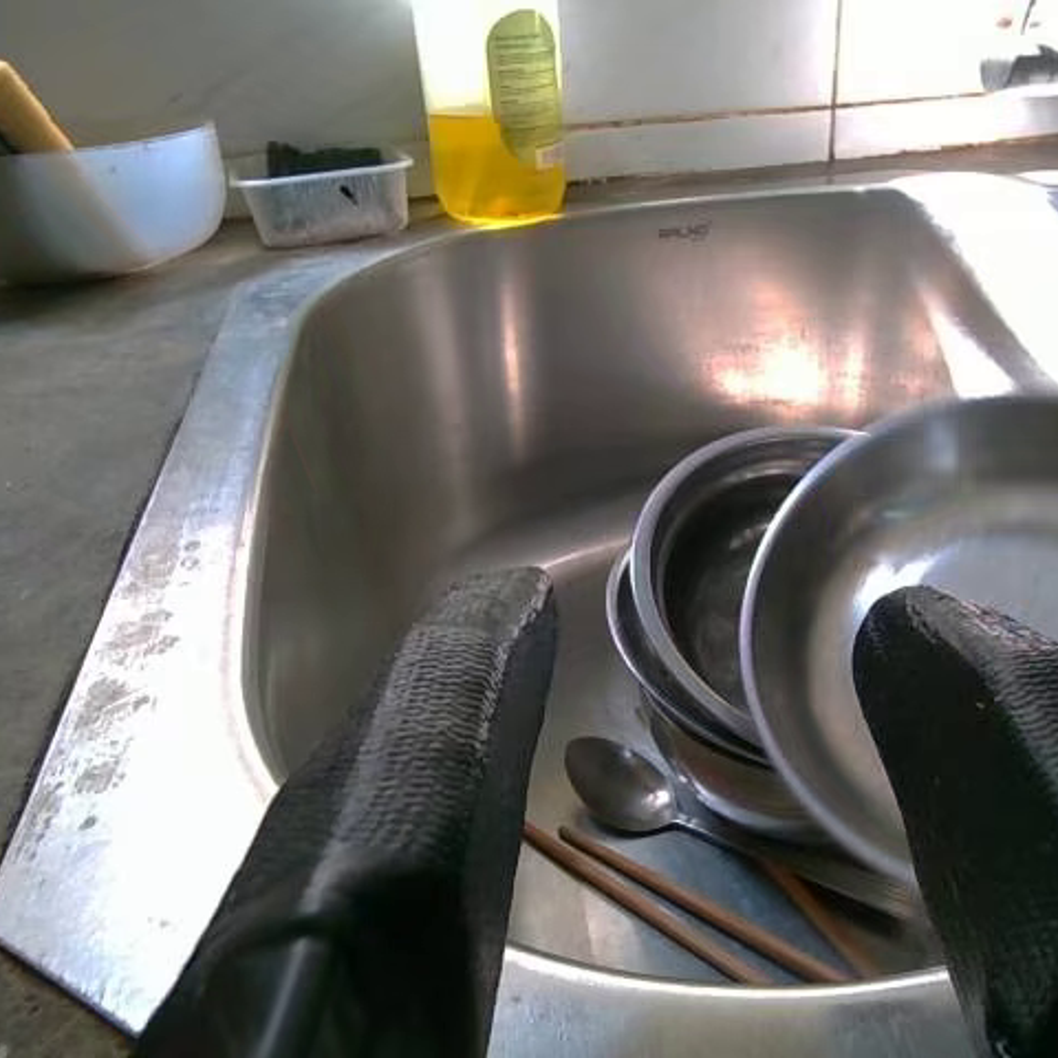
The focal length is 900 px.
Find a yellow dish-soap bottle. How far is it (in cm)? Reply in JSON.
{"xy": [488, 54], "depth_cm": 43.2}
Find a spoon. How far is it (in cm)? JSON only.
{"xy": [624, 792], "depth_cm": 38.6}
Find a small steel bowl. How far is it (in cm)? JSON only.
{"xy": [702, 523], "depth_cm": 38.8}
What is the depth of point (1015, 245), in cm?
49.8
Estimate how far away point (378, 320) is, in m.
0.403
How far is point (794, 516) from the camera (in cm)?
27.1
